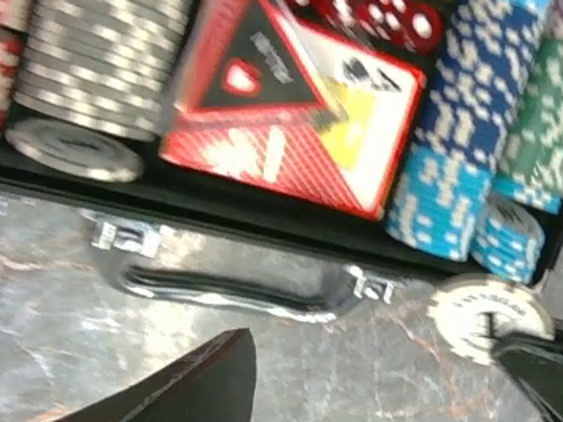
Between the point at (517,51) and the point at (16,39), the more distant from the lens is the point at (517,51).
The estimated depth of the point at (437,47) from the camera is 11.5 inches.
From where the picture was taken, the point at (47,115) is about 9.9 inches away.
